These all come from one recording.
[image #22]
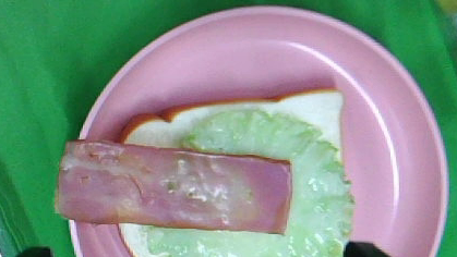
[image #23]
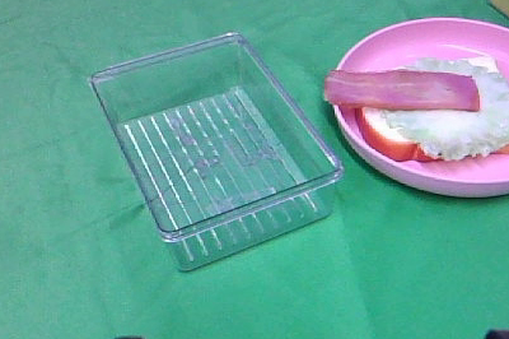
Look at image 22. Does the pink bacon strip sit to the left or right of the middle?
left

